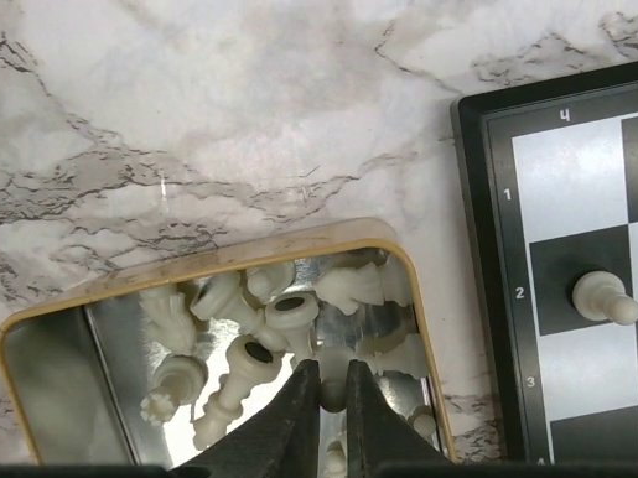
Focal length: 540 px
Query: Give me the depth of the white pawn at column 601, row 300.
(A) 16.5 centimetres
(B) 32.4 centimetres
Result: A
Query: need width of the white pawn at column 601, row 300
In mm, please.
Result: 19 millimetres.
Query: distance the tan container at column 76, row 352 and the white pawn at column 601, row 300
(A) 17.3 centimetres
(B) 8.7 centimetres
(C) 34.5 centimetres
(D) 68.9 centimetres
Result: A
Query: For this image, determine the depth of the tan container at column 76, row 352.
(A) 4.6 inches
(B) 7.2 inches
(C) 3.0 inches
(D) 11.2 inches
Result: B
